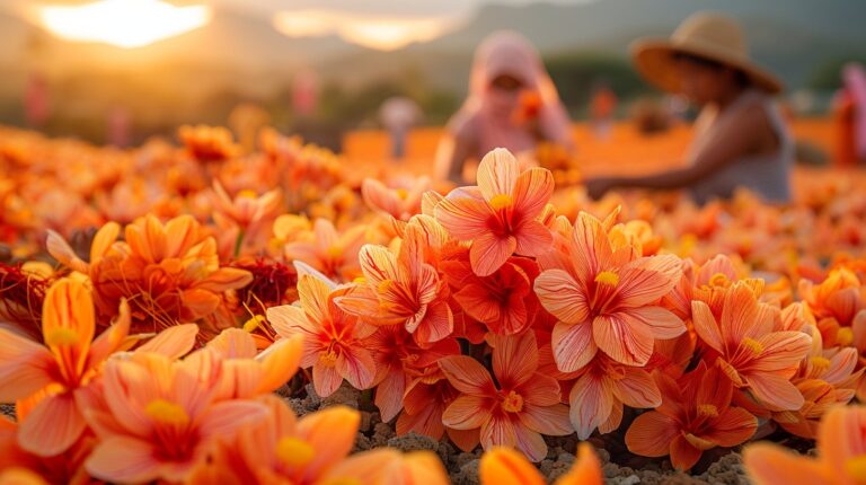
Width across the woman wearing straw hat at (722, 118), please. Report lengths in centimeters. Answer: Best guess: 46.3 cm.
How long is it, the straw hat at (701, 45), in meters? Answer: Maybe 0.406 m.
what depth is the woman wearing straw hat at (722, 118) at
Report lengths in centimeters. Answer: 304.8 cm or so.
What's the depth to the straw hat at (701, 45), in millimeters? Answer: That's 2972 mm.
